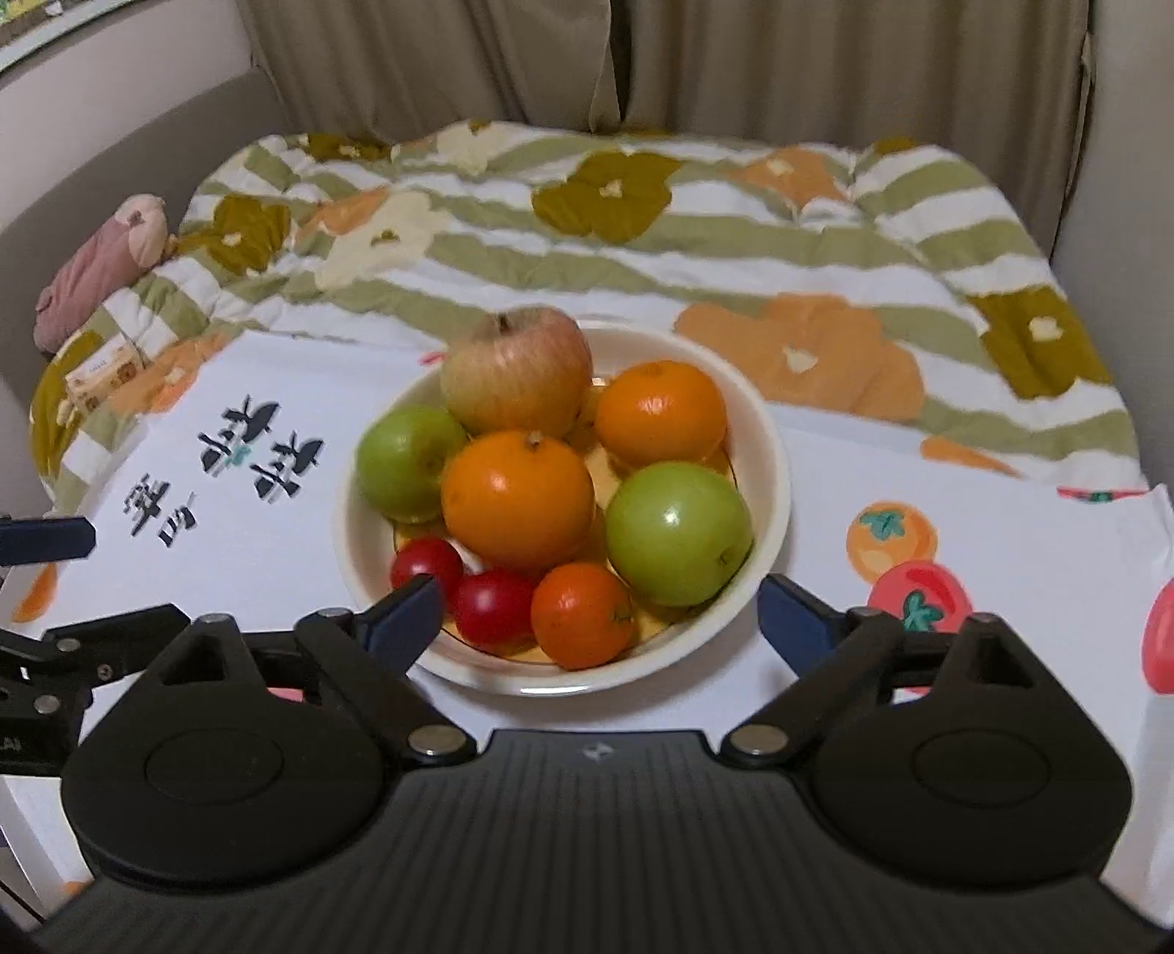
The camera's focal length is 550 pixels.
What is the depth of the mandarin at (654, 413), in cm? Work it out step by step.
Physical span: about 5.8 cm
Edges: (594, 420), (725, 406)
Span in the image = sqrt((725 - 594)^2 + (420 - 406)^2) = 132 px
Distance = focal length * physical span / span in the image = 550 * 5.8 / 132 = 24.2 cm
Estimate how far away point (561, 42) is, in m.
0.88
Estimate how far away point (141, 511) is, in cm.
28.3
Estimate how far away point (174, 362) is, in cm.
74.1
